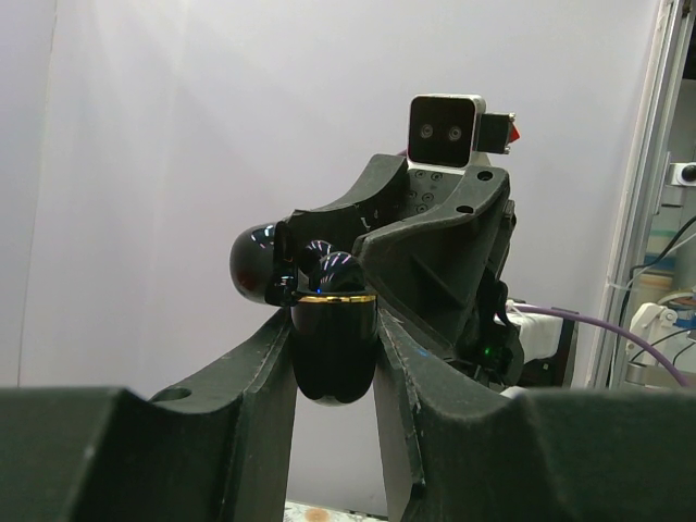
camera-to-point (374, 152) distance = 0.72 meters
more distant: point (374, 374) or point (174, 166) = Point (174, 166)
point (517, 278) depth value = 0.72 meters
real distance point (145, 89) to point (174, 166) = 0.15 meters
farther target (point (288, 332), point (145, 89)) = Point (145, 89)
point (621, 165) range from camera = 0.70 meters
